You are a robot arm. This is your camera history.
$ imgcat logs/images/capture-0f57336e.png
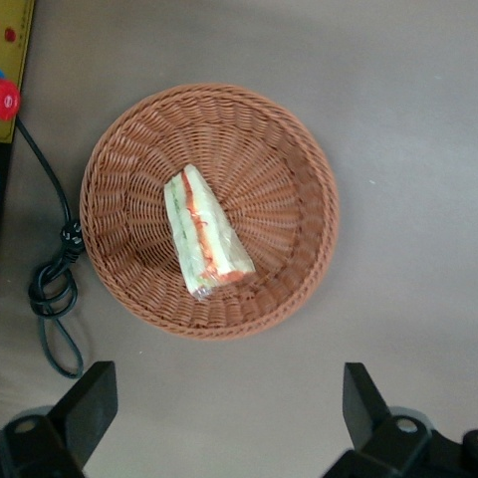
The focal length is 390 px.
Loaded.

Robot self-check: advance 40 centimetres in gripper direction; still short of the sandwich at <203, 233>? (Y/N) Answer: N.
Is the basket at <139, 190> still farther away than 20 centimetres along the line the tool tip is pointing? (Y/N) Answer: Y.
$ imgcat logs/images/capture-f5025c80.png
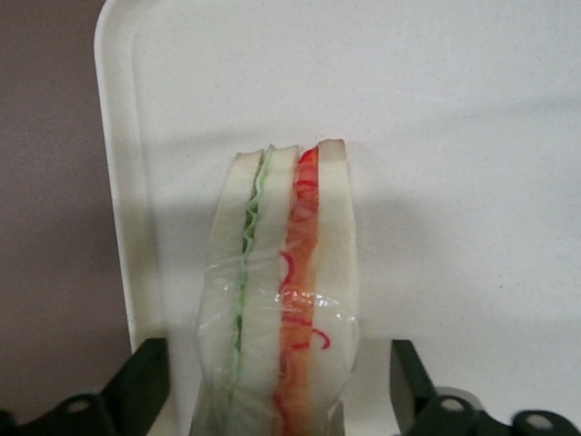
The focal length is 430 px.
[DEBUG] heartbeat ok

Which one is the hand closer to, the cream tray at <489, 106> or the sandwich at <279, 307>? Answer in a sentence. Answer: Among the cream tray at <489, 106> and the sandwich at <279, 307>, the end effector's fingertips are closer to the sandwich.
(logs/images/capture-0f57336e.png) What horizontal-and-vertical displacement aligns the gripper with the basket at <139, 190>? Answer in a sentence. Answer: Before approaching the basket at <139, 190>, the arm must first move 13.5 centimetres left and 6.5 centimetres up.
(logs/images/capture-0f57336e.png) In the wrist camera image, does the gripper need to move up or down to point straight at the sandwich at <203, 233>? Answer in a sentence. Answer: To be aimed dead at the sandwich at <203, 233>, I should move in my camera view up.
